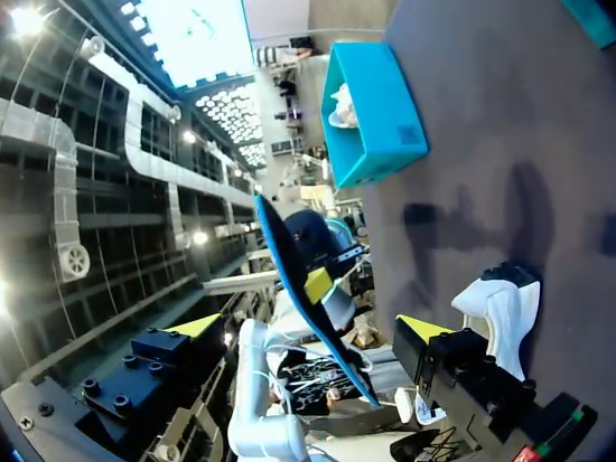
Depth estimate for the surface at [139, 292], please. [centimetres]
396.7 cm
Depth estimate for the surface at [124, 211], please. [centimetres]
386.1 cm
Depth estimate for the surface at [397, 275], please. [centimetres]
73.8 cm
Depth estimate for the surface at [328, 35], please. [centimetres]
308.5 cm
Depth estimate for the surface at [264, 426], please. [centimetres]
41.5 cm
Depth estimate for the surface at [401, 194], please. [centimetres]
59.9 cm
